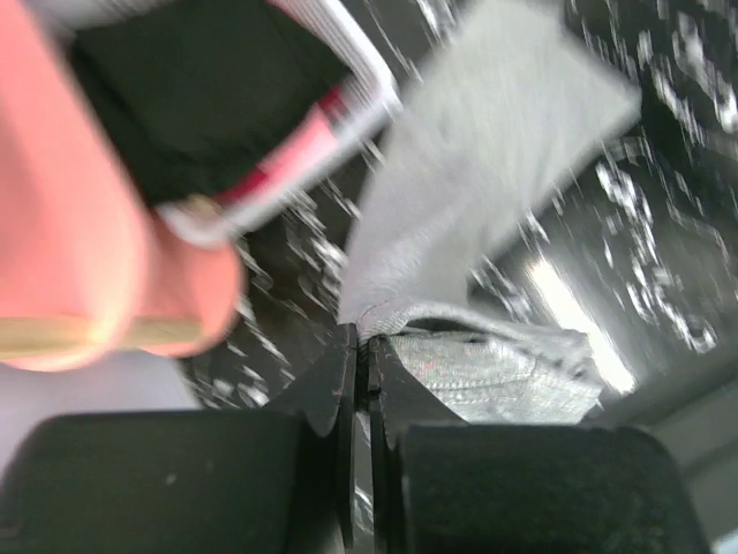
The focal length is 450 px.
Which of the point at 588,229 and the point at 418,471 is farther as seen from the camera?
the point at 588,229

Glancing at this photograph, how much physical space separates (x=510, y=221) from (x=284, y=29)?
321 millimetres

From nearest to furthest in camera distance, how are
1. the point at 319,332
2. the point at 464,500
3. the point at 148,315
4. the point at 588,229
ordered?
the point at 464,500 → the point at 148,315 → the point at 588,229 → the point at 319,332

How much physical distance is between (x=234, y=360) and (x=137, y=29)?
375 mm

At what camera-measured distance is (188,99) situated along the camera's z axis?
44.7cm

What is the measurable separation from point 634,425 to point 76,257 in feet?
1.80

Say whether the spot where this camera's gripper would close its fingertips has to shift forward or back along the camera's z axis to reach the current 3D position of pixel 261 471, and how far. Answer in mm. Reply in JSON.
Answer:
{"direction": "back", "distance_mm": 118}

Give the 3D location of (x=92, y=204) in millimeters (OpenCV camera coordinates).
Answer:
(-233, -64, 374)

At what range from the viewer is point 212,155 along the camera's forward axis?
0.45 m

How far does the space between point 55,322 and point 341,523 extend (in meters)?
0.34

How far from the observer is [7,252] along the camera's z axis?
34.5cm

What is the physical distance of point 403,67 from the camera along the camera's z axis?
21.13 inches

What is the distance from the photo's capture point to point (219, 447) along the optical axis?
0.03 metres

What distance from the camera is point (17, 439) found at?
0.37 m

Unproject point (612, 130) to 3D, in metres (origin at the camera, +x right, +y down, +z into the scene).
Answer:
(0.262, -0.163, 0.482)

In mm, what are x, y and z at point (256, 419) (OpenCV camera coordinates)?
(-9, 10, 33)

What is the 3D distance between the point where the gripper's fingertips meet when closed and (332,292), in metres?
0.38

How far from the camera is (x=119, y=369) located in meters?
0.51

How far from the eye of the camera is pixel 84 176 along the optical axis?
0.38 metres

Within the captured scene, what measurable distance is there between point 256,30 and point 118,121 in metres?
0.17

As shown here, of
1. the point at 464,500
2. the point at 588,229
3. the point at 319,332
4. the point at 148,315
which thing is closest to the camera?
the point at 464,500

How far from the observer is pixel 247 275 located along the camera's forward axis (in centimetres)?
55.5

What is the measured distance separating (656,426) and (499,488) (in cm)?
52.3

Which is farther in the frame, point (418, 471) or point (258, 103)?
point (258, 103)

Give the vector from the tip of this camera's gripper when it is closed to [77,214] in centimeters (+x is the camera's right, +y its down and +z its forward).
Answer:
(-24.5, -7.6, 22.6)

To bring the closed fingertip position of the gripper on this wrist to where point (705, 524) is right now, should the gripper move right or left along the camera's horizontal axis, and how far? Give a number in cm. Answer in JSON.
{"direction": "right", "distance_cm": 2.4}

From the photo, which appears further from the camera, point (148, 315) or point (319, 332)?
point (319, 332)
